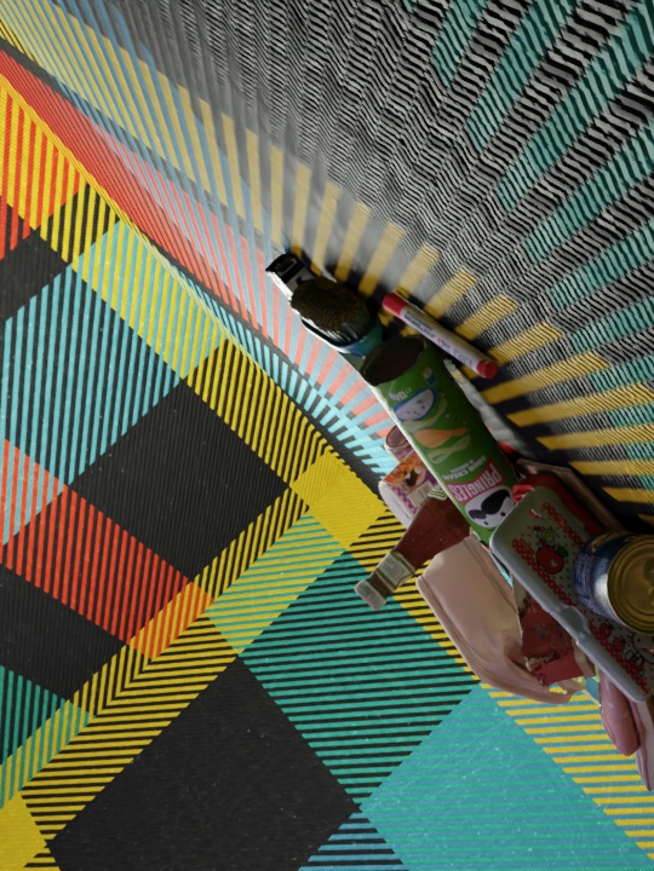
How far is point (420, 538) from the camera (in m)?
1.11
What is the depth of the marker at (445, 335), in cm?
89.9
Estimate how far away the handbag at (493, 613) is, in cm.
131.8
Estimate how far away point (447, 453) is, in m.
1.00
